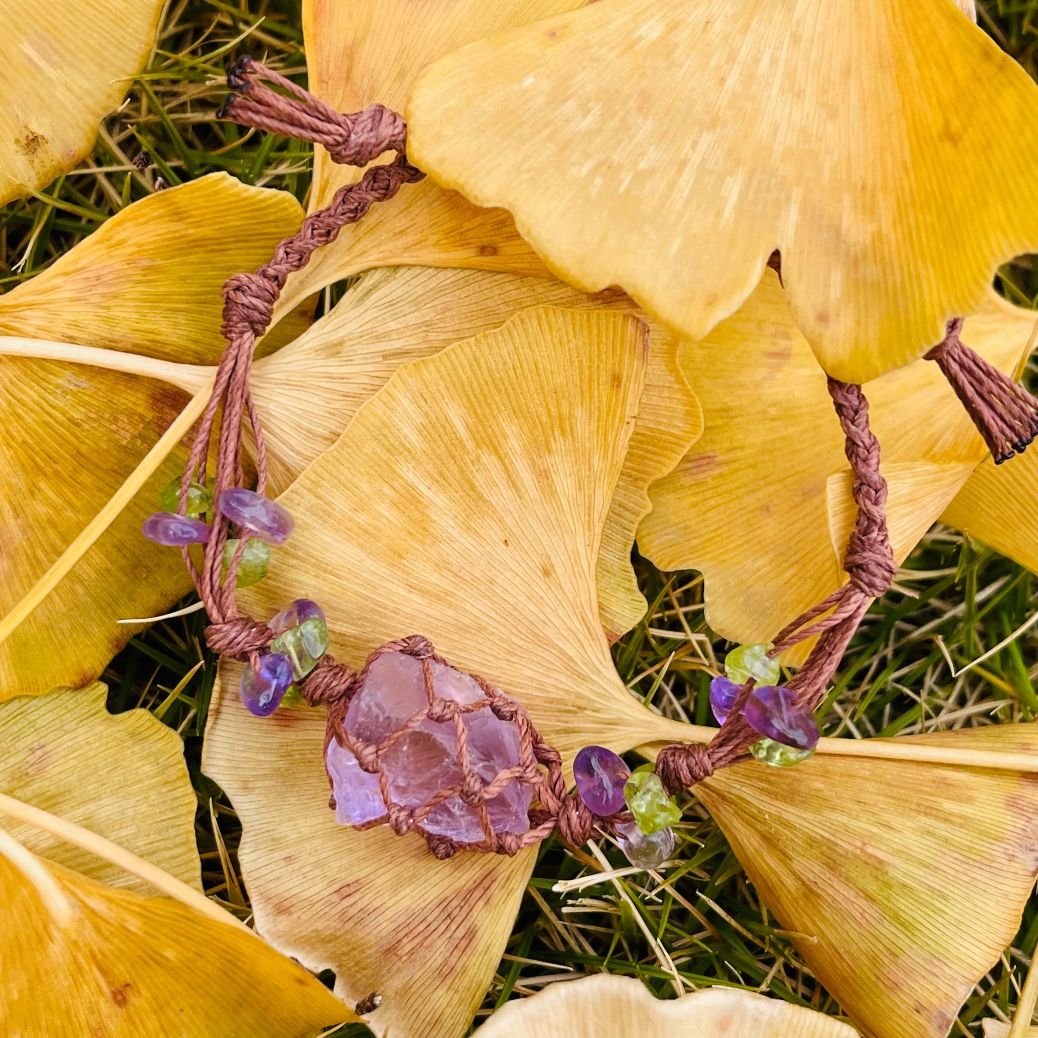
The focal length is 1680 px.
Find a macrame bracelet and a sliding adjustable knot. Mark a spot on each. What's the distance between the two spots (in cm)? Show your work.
Macrame bracelet: at (426, 687), depth ≈ 17.4 cm
Sliding adjustable knot: at (310, 116), depth ≈ 17.1 cm
Gap in the image plane ≈ 6.0 cm
Depth gap = 17.4 − 17.1 = 0.3 cm
Straight-line distance = √(gap in the image plane² + depth gap²) = √(6.0² + 0.3²) = 6.0 cm
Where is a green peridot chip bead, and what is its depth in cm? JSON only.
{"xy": [650, 800], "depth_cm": 17.8}
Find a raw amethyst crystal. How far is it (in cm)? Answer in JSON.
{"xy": [426, 751], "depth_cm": 17.8}
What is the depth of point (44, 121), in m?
0.19
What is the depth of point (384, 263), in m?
0.19
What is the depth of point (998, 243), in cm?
16.9
